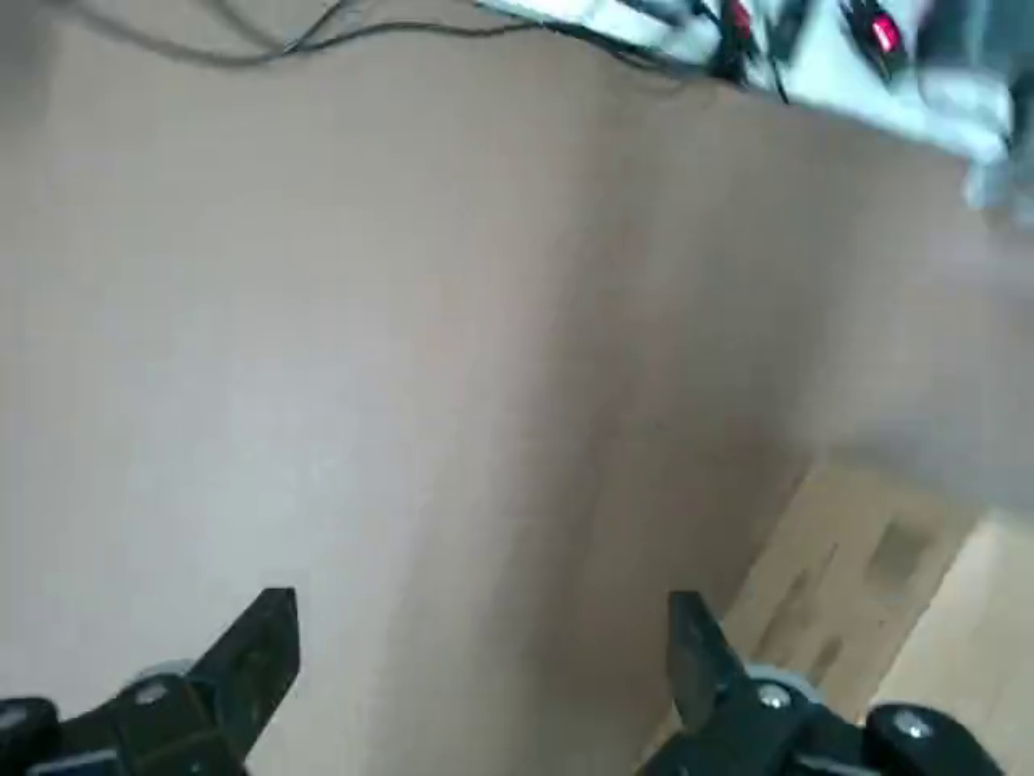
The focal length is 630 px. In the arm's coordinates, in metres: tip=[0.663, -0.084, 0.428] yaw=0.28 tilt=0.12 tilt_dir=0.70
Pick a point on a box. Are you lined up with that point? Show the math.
Box: pixel (873, 590)
Where the gripper would land: (468, 415)
Offset right in the image ≈ 0.301 m
Offset up in the image ≈ -0.121 m
Image right, in the arm's axes = (cos(yaw), sin(yaw)) = (cos(0.28), sin(0.28)) = (0.961, 0.276)
Image up, in the arm's axes = (-sin(yaw), cos(yaw)) = (-0.276, 0.961)
Move = offset right × image right + offset up × image up = 0.301 × (0.961, 0.276) + (-0.121) × (-0.276, 0.961) = (0.323, -0.033) m
Target = tip + move = (0.663, -0.084) + (0.323, -0.033) = (0.986, -0.117) m
Length of the move = √(0.323² + (-0.033)²) = 0.325 m
Lined up (within 0.02 m)? 0.325 ≥ 0.02, so no
